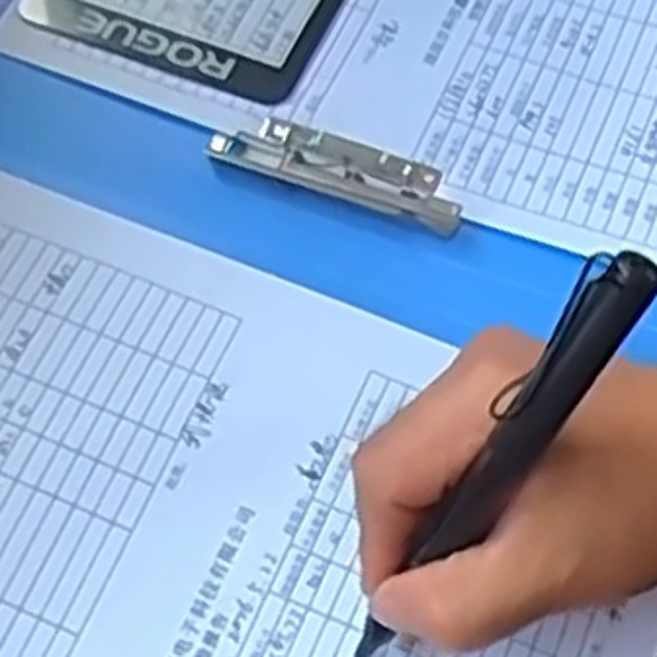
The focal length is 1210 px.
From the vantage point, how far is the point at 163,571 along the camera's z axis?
1.273 feet

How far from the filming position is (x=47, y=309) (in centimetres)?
42.1

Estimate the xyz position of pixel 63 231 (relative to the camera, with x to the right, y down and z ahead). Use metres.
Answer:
(-0.094, -0.034, 0.435)

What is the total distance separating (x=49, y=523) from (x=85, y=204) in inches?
4.61

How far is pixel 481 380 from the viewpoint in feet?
1.044

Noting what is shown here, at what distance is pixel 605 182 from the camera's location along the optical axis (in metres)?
0.435

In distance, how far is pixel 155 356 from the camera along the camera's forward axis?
41.2cm

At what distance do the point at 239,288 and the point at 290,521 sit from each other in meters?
0.085

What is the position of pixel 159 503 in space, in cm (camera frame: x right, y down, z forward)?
(-5.4, 5.7, 39.5)

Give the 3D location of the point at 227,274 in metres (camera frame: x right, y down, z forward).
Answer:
(-0.035, -0.019, 0.426)

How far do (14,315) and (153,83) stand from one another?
108mm

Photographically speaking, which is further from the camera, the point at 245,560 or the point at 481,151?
the point at 481,151

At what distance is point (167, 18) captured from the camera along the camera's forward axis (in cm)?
48.0

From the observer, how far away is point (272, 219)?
43.9 centimetres

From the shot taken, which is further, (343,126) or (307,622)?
(343,126)

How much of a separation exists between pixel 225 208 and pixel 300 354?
0.066 meters

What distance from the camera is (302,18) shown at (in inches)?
18.84

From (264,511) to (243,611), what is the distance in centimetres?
3.2

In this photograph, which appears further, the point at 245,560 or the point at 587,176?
the point at 587,176

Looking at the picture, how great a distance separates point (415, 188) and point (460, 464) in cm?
14.3

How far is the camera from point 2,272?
0.429m
